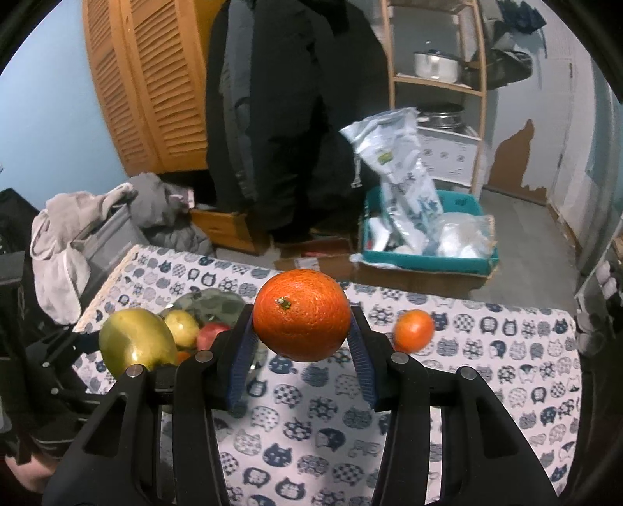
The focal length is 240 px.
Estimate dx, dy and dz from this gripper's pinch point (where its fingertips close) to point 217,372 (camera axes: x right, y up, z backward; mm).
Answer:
(-29, -4, 59)

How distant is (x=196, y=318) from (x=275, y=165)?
1.299ft

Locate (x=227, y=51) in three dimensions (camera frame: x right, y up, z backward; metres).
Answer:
(-0.196, 0.531, -0.447)

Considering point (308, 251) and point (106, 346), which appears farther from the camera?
point (308, 251)

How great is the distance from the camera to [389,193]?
525 millimetres

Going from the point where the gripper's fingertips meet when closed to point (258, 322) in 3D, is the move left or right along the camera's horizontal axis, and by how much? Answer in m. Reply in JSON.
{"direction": "left", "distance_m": 0.019}

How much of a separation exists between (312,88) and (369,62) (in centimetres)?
25.3

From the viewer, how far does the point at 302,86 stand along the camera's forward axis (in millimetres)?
458

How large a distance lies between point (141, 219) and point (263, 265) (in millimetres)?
549

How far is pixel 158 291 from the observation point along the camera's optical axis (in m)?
0.498

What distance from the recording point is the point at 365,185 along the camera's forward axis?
63.0 centimetres

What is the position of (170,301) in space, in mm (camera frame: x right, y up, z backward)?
(-296, -112, -480)

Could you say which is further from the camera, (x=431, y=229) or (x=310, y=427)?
(x=431, y=229)

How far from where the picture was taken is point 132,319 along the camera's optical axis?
144mm

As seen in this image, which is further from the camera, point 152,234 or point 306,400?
point 152,234

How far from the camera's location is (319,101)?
497mm

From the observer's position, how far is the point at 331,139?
0.552 metres

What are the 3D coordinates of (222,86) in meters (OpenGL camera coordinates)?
(-0.206, 0.434, -0.498)

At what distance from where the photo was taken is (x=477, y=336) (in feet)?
1.022

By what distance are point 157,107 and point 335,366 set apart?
0.981m

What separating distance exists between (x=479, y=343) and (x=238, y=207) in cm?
73.1

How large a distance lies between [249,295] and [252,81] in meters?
0.488

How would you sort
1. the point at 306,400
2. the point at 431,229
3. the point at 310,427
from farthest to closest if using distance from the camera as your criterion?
the point at 431,229
the point at 306,400
the point at 310,427

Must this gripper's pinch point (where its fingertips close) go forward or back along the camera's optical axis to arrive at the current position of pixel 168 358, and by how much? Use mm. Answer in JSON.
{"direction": "forward", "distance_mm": 19}

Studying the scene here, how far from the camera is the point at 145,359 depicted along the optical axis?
13.1cm

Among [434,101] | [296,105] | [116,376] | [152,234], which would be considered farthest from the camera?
[152,234]

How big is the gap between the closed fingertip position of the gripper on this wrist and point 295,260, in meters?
0.670
